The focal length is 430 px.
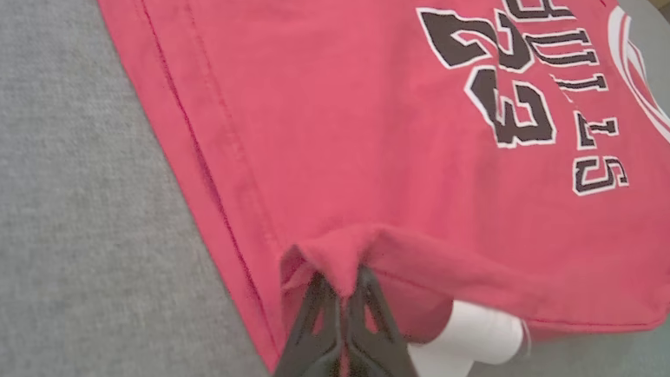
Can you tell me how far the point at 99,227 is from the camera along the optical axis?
0.13m

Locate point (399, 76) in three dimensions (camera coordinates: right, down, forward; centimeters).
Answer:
(3.1, -5.3, 21.2)

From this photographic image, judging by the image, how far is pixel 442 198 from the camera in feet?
0.62

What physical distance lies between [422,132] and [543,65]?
13.4 centimetres

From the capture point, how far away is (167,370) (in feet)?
0.40

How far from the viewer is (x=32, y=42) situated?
0.472 feet

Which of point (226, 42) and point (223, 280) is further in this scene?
point (226, 42)

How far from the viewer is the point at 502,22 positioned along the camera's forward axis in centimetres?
27.5

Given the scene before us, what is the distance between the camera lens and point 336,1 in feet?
0.70

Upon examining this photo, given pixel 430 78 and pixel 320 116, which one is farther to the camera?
pixel 430 78

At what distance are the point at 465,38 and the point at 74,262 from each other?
22.2 centimetres

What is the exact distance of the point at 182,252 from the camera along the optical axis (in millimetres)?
137

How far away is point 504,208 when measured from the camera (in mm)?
212

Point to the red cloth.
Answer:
(343, 253)

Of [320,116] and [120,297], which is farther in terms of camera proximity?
[320,116]

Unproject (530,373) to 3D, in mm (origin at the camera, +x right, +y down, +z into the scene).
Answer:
(93, 88, 190)

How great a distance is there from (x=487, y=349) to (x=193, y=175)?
11.4cm

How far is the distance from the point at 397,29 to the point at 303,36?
0.06 meters
